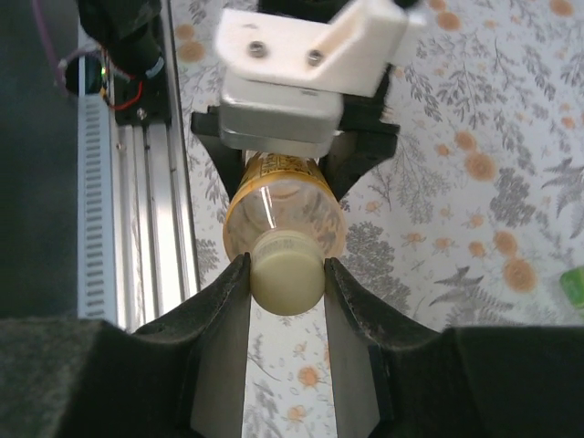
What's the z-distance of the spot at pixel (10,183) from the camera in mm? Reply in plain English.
The z-distance from the camera to the spot at pixel (10,183) is 435mm.

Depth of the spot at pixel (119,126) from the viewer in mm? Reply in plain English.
Looking through the camera, the spot at pixel (119,126) is about 467mm away.

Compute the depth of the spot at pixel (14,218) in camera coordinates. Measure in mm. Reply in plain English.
The distance from the camera to the spot at pixel (14,218) is 420mm.

